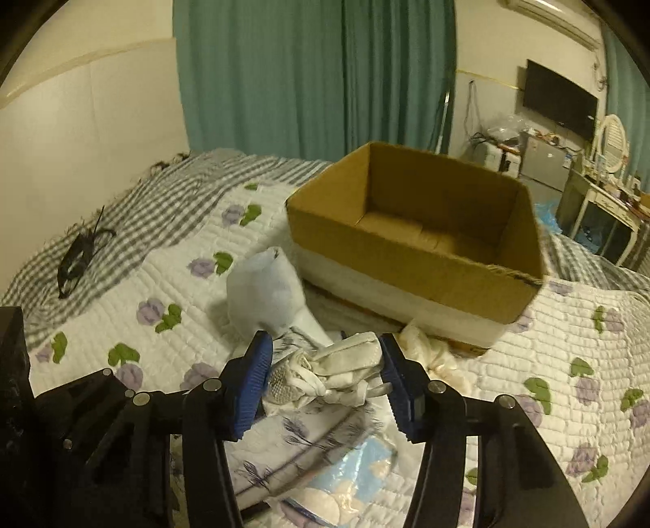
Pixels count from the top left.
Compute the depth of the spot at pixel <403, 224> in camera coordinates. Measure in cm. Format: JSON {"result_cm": 34.0}
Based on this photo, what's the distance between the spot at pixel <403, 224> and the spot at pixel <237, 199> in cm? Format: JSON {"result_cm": 27.1}
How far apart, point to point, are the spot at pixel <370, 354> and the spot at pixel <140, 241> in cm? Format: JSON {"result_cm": 41.1}
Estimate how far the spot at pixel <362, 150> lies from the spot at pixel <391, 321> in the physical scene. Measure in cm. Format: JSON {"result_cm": 21.2}
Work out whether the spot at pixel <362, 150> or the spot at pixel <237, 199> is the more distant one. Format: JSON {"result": "spot at pixel <237, 199>"}
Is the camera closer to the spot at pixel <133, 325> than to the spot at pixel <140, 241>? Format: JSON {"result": true}
